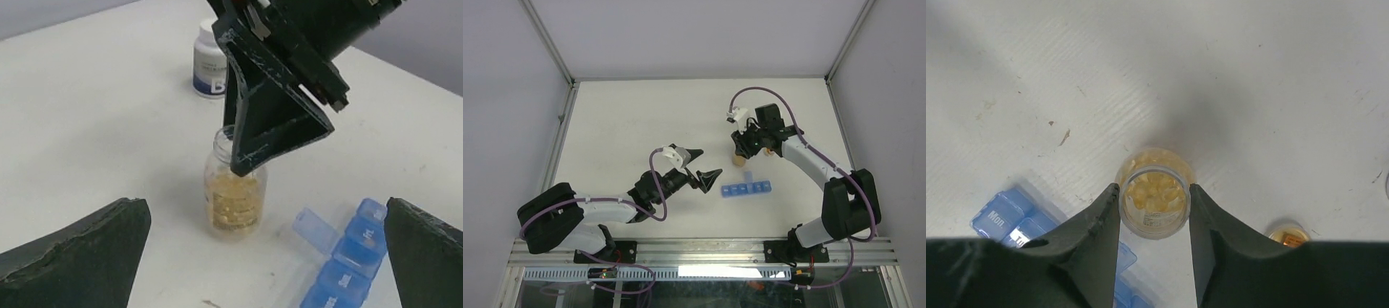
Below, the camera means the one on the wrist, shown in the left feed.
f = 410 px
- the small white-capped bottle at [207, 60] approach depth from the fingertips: 31 centimetres
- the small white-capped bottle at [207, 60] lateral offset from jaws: left by 7 centimetres
